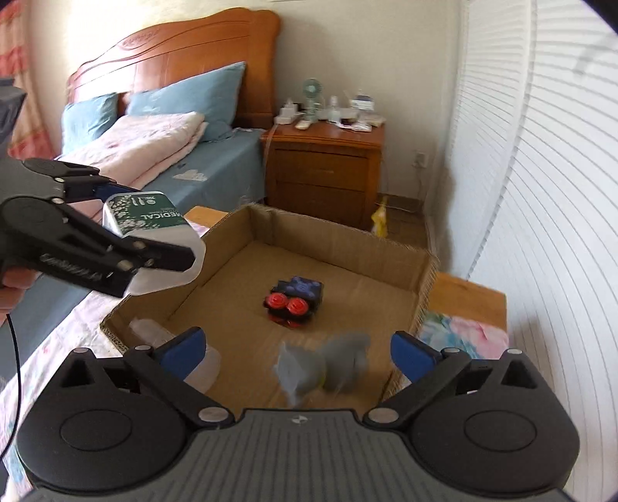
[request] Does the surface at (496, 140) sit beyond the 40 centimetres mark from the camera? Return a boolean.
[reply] true
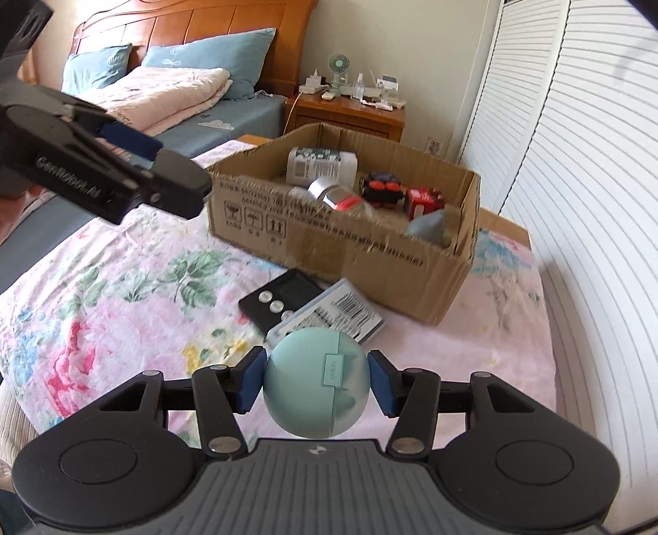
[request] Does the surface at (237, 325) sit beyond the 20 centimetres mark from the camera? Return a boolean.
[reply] true
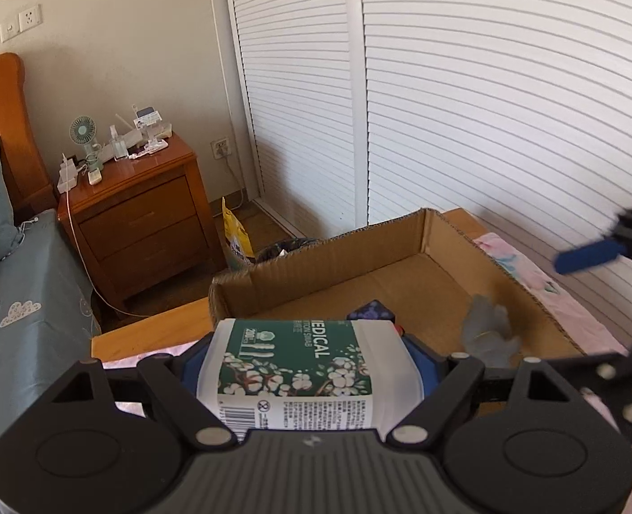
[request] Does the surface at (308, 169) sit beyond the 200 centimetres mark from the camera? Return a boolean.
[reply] false
